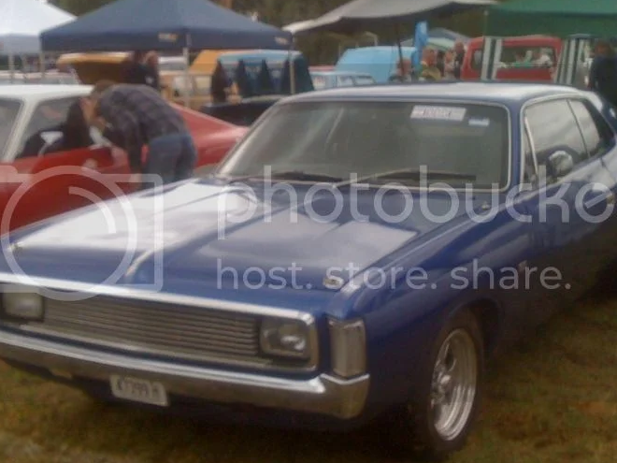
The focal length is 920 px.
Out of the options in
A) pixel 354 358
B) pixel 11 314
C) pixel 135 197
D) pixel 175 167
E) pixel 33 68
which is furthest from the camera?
pixel 33 68

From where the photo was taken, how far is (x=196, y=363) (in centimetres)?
338

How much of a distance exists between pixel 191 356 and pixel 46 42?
34.3ft

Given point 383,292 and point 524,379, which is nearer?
point 383,292

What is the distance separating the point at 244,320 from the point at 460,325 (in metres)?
0.97

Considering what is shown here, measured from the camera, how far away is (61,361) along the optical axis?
143 inches

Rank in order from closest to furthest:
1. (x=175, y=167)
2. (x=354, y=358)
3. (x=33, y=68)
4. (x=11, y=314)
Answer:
1. (x=354, y=358)
2. (x=11, y=314)
3. (x=175, y=167)
4. (x=33, y=68)

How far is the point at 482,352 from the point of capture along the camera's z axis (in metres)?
3.97

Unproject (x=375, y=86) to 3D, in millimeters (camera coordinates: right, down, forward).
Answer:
(369, -799, 5095)

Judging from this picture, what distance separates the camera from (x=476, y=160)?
4414 millimetres

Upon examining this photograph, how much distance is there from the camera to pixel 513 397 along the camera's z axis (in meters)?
4.56

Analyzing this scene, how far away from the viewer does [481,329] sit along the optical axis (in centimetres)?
404

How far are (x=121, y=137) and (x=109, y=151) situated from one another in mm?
250

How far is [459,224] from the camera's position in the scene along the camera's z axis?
12.6 ft

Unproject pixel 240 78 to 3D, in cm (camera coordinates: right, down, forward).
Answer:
(-118, -267, 1614)

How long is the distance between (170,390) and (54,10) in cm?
1730

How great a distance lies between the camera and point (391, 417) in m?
3.59

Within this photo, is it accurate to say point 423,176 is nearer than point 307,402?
No

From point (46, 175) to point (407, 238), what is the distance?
3189 millimetres

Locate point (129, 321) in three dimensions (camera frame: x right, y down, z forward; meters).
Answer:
(-0.68, 0.34, 3.50)

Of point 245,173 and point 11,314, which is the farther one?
point 245,173

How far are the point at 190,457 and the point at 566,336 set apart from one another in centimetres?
255

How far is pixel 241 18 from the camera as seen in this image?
13171mm
